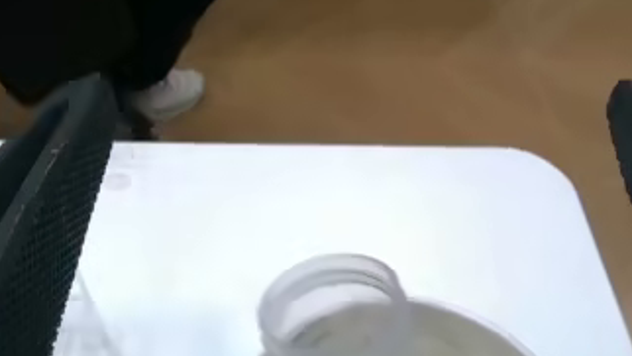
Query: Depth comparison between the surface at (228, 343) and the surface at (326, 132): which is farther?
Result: The surface at (326, 132)
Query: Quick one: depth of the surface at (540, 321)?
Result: About 0.8 ft
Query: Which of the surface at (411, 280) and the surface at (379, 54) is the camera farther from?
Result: The surface at (379, 54)
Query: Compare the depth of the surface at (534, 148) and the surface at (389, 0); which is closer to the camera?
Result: The surface at (534, 148)
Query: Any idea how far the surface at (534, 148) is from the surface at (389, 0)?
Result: About 1.7 ft
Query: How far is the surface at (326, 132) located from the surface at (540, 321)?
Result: About 3.3 ft
